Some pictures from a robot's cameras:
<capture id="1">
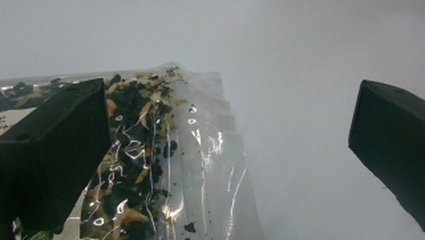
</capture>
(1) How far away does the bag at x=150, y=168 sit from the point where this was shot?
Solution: 6.0 in
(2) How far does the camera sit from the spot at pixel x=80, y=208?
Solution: 5.2 in
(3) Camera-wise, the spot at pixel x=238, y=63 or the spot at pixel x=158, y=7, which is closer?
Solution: The spot at pixel x=238, y=63
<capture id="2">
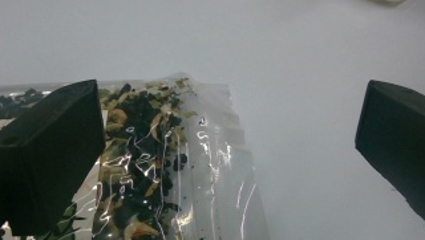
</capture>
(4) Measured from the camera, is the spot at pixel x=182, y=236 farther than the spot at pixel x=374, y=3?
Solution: No
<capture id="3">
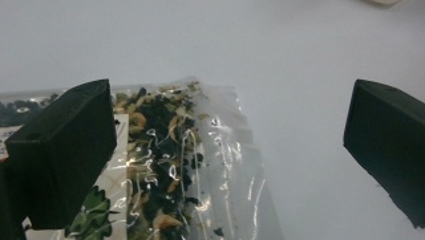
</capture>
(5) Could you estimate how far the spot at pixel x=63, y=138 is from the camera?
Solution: 2.8 in
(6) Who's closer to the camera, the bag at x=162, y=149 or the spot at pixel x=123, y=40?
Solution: The bag at x=162, y=149
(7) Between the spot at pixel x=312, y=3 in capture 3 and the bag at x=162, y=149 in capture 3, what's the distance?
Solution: 11.4 in
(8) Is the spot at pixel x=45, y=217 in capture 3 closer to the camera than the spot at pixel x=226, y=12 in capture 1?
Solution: Yes
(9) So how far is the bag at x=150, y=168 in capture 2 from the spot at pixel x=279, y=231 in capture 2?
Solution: 3.0 in
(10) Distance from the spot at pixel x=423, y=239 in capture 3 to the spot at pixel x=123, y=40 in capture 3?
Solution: 11.2 in
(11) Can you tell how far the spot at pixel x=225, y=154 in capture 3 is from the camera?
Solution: 7.5 in
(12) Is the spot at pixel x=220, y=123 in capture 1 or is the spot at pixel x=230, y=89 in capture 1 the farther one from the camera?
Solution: The spot at pixel x=230, y=89 in capture 1
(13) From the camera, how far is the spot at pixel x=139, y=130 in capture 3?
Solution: 7.4 in
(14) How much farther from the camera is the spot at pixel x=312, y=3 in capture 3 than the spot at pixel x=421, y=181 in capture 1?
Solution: 11.4 in
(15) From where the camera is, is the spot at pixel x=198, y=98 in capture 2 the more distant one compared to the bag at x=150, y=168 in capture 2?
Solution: Yes
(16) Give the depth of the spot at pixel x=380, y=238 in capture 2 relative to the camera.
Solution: 6.2 in
